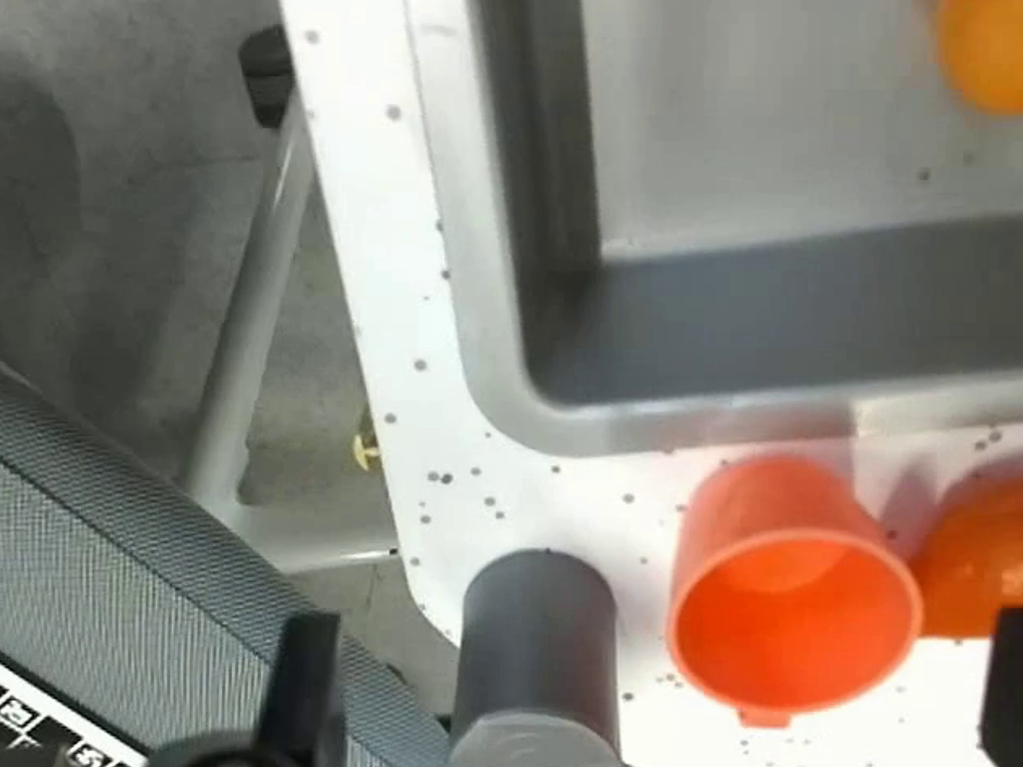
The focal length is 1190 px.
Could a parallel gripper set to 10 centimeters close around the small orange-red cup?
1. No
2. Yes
2
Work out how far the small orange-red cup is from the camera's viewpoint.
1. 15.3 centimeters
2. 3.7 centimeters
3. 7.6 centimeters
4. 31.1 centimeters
4
